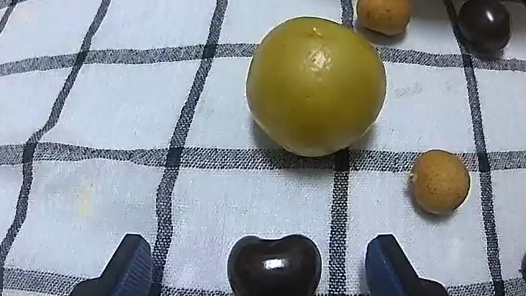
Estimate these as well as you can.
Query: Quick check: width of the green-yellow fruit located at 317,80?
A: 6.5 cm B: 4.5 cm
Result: B
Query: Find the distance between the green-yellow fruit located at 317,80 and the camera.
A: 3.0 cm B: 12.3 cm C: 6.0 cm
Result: B
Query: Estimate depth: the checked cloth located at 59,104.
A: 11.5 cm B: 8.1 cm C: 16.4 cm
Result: C
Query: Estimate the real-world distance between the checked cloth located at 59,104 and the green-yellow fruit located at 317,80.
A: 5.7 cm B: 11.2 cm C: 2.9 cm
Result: B
